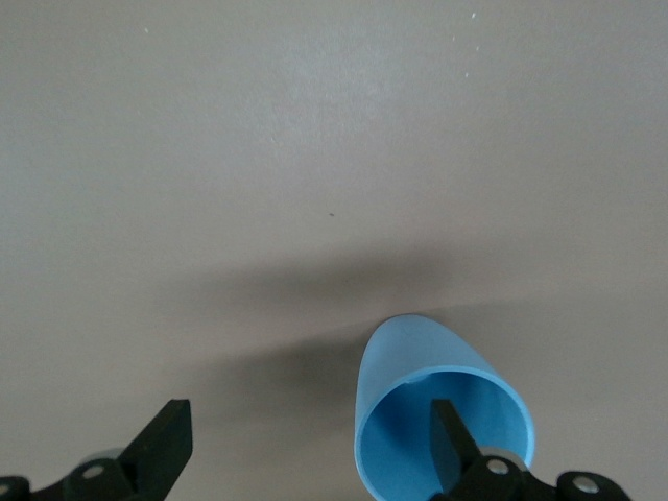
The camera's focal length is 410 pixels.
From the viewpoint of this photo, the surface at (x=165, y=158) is 24.4cm away.
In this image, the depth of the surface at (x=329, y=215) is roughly 25.2cm.
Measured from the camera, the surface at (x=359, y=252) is 25.7cm away.
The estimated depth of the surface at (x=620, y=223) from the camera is 25.4cm.
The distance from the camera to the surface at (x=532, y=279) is 26.2cm.
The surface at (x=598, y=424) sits 28.5cm from the camera.
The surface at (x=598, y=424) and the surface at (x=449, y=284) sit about 15.3cm from each other.
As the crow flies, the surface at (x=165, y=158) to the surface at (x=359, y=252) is 13.2cm.
